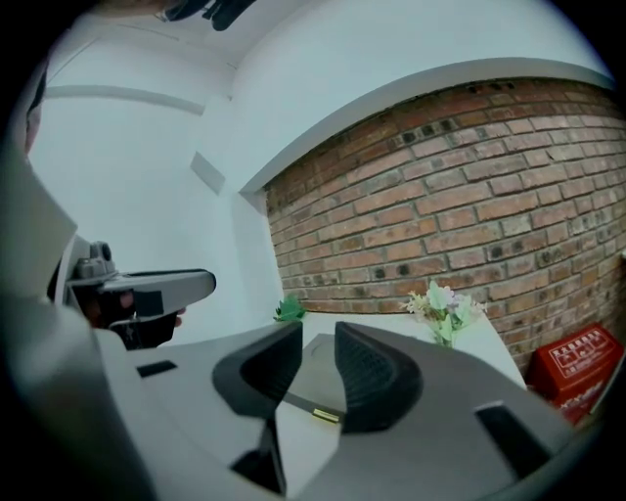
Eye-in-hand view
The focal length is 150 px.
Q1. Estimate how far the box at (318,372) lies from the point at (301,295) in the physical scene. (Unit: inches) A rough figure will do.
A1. Roughly 18 inches

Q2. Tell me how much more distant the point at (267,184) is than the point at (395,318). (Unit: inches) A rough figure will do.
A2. Roughly 14 inches

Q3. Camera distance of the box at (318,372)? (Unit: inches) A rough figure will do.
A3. Roughly 9 inches

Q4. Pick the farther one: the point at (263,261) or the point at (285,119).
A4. The point at (263,261)

